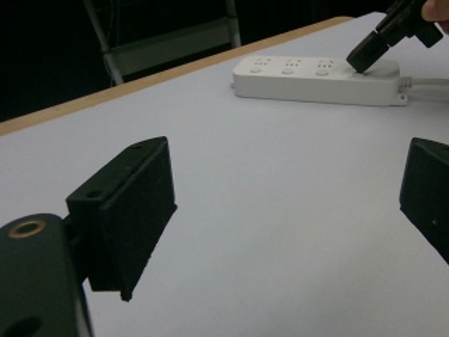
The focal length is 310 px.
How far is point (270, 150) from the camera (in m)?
0.311
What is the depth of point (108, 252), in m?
0.071
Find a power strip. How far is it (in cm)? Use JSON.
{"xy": [322, 80], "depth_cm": 36.1}
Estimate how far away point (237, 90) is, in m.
0.403
